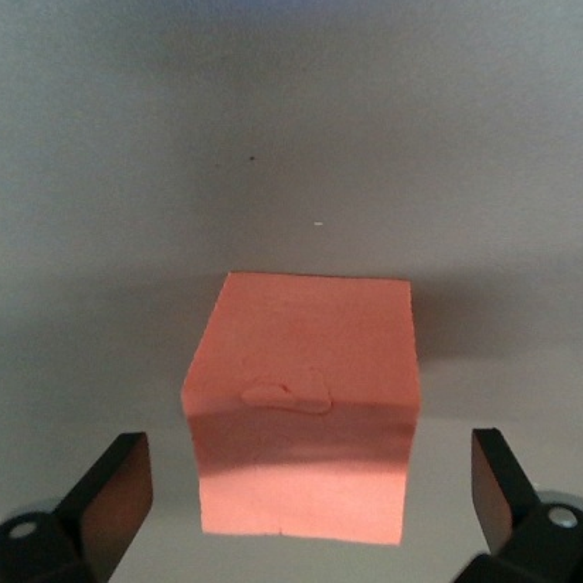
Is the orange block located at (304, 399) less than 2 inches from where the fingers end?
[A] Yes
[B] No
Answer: A
